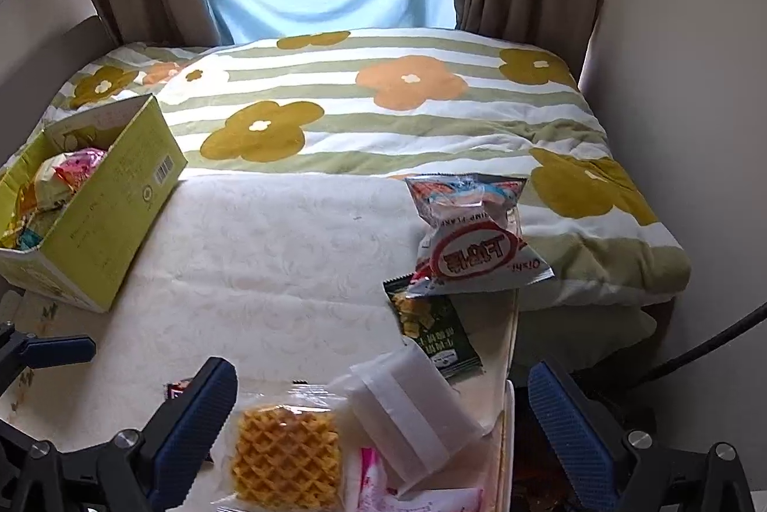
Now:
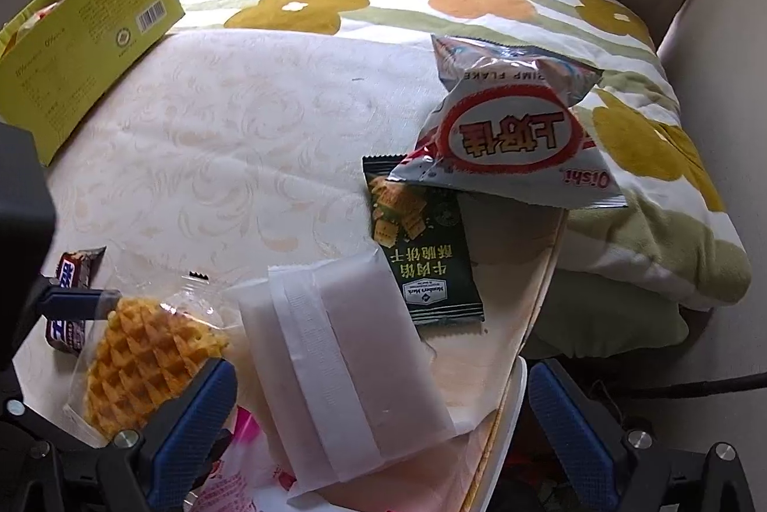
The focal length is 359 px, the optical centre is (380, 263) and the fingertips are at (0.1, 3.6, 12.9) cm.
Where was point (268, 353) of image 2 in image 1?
[370, 414]
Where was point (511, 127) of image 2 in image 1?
[474, 251]
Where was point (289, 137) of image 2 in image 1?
[325, 274]
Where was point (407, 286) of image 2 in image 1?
[433, 358]
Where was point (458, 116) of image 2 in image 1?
[441, 250]
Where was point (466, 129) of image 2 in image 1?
[448, 257]
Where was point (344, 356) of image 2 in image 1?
[415, 404]
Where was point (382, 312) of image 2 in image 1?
[427, 376]
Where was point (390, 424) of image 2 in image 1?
[448, 433]
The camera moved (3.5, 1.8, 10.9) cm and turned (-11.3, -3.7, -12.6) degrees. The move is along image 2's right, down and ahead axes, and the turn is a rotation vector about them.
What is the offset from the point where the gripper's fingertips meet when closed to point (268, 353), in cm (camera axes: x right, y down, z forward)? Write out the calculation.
In image 1: (370, 414)
Lens distortion: small
With the camera's turn undone = (370, 414) rotated by (11.3, 3.7, 12.6) degrees = (370, 333)
Shift in x = 370 - 268 = 102 px
Pixels from centre = 370 - 380 = -10 px
Depth = (focal length · move right - pixels from centre · move ahead) / shift = (359 · 3.5 - (-10) · 10.9) / 102 = (1256.5 - (-109)) / 102 = 1365.5 / 102 = 13.4 cm
Right of the camera ≈ -4.4 cm
Down from the camera ≈ 3.6 cm
From the fingertips = (right, down, depth) - fingertips = (-4.4, 3.6, 13.4) - (0.1, 3.6, 12.9) = (-4.5, 0.0, 0.5) cm
Between the fingers? maybe
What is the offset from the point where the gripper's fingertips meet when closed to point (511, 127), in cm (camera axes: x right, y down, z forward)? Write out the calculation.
In image 1: (474, 251)
Lens distortion: too large to triangulate
Depth by eye ≈ 14.4 cm
Right of the camera ≈ 5.8 cm
Down from the camera ≈ -6.0 cm
From the fingertips = (right, down, depth) - fingertips = (5.8, -6.0, 14.4) - (0.1, 3.6, 12.9) = (5.7, -9.6, 1.5) cm
Between the fingers? no
